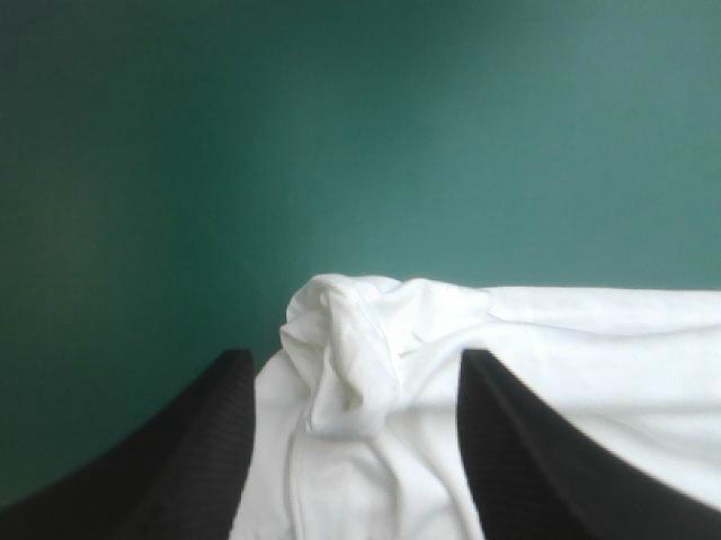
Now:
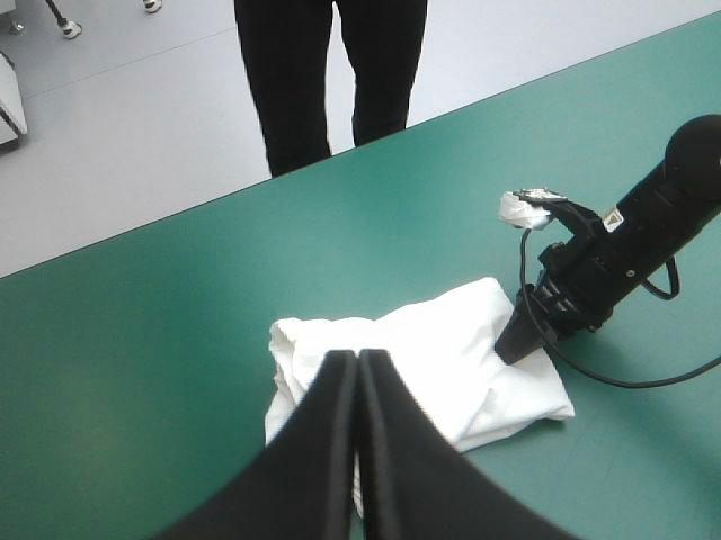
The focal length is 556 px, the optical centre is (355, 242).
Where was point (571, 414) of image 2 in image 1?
out of view
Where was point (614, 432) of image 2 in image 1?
out of view
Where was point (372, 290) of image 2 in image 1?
[508, 220]
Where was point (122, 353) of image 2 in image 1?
[34, 178]
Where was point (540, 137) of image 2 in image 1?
out of view
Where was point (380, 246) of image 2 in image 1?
[541, 145]
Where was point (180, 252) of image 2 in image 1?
[189, 37]
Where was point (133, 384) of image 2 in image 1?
[36, 239]
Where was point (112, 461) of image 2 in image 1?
out of view
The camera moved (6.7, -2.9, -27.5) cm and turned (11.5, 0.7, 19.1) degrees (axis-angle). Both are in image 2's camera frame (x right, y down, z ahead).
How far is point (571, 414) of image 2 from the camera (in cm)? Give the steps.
Match in image 1: out of view, so can't triangulate
Depth by eye ≈ 48.0 cm
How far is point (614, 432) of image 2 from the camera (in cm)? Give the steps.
Match in image 1: out of view, so can't triangulate
Depth by eye ≈ 48.0 cm
